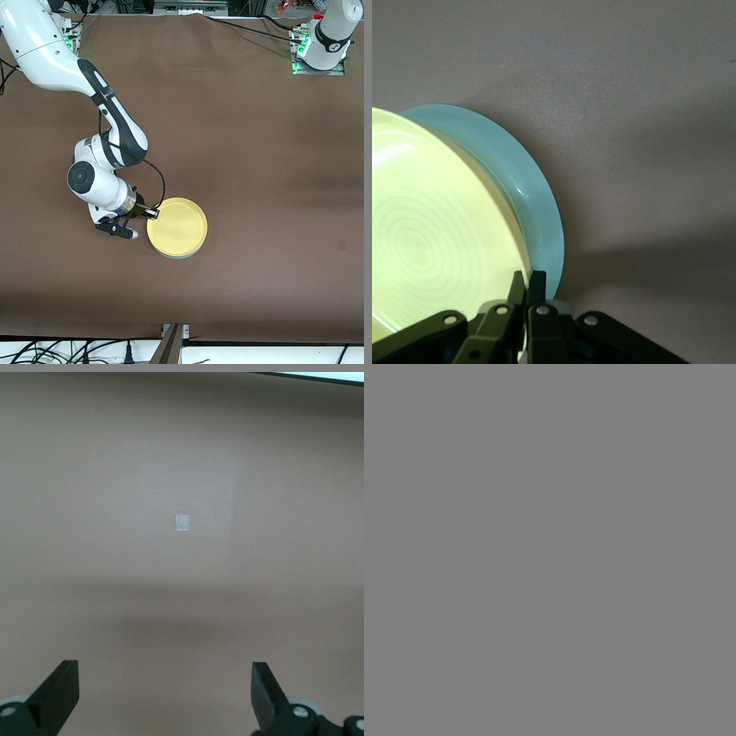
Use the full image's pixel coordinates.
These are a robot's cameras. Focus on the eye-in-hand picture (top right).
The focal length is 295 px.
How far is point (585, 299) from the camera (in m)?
0.185
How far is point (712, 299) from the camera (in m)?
0.160
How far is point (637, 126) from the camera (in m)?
0.156
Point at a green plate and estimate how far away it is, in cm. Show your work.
Position in the image: (526, 190)
Edges: (442, 105), (564, 257)
Size in pixels = sqrt((564 - 442)**2 + (257 - 105)**2) = 195 px
Physical size ~ 12.6 cm
Depth = focal length * physical size / size in pixels = 295 * 12.6 / 195 = 19.1 cm
